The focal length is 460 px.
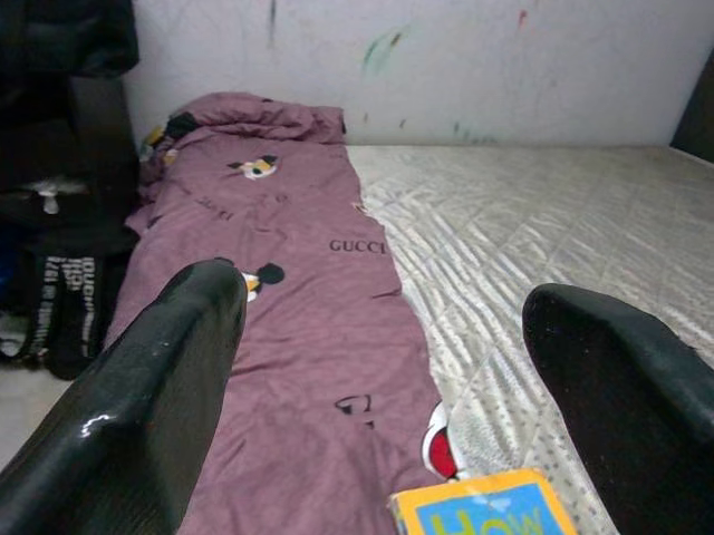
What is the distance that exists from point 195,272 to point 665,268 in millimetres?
984

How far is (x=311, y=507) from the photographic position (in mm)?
353

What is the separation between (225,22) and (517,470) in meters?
1.187

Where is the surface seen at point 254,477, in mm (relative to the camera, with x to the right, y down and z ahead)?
(-91, 185, 395)

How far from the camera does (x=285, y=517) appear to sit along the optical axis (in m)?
0.346

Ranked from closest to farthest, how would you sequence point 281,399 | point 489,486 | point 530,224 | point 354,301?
point 489,486 → point 281,399 → point 354,301 → point 530,224

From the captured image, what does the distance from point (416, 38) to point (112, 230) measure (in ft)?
3.098

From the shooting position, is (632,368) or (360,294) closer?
(632,368)

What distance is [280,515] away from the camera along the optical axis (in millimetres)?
349

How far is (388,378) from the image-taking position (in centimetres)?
54.5

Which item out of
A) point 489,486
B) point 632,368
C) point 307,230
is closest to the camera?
point 632,368

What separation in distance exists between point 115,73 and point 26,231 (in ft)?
1.279

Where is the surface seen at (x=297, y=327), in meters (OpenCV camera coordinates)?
(-0.084, 0.084, 0.625)

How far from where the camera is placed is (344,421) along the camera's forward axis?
1.416ft

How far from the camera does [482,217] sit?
38.91 inches

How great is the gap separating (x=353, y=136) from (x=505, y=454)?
107.7 centimetres

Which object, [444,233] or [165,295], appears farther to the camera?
[444,233]

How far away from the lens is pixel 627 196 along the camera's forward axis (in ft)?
3.851

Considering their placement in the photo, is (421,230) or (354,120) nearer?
(421,230)

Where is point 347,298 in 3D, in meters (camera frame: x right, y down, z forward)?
(-0.016, 0.048, 0.685)

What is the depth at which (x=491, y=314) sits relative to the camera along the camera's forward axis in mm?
695

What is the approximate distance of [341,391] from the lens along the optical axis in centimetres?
52.3

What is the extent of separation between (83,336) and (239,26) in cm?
84.1
